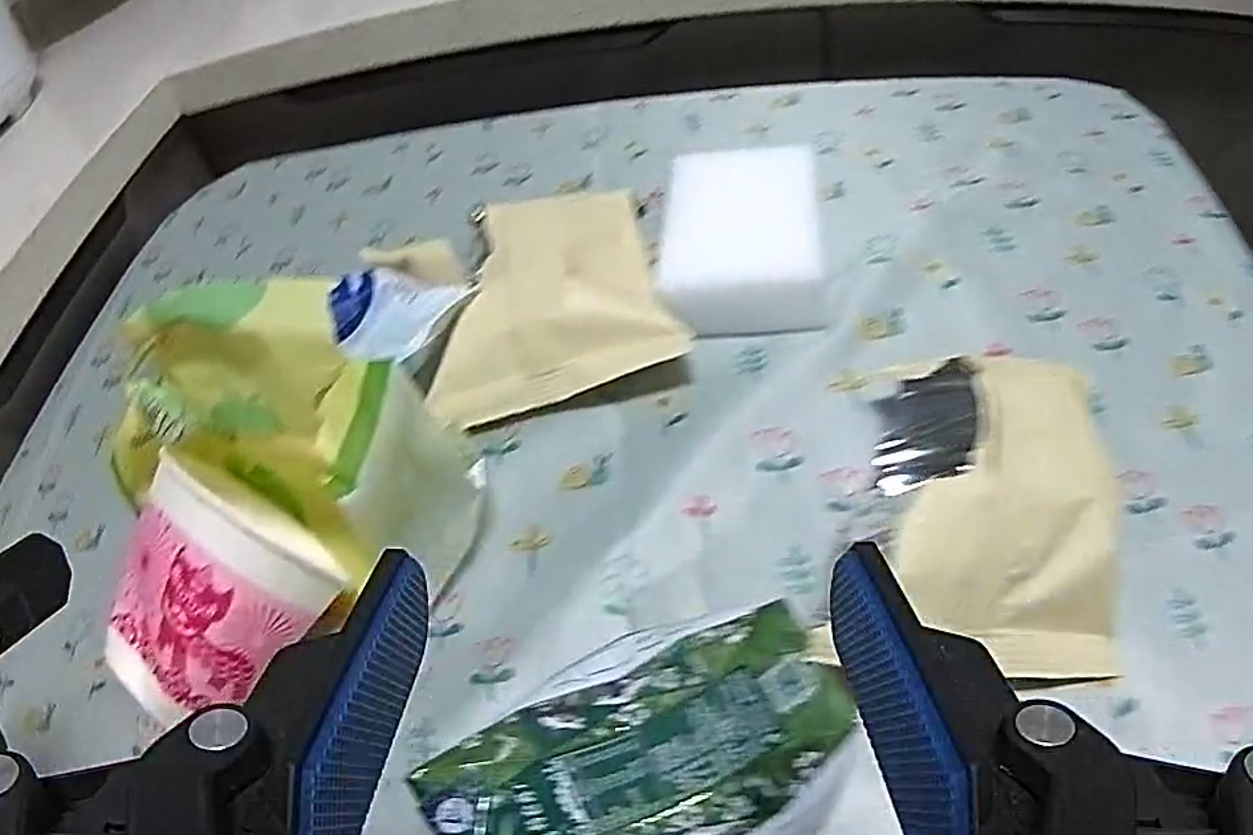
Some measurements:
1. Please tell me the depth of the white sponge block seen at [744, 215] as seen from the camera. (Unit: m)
It's about 0.346 m away.
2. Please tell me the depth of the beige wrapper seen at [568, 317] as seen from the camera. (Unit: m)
It's about 0.326 m away.
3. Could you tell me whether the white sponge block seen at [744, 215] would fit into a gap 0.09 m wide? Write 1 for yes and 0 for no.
1
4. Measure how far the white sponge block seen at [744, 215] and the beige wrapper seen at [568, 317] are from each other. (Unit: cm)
Just about 8.8 cm.
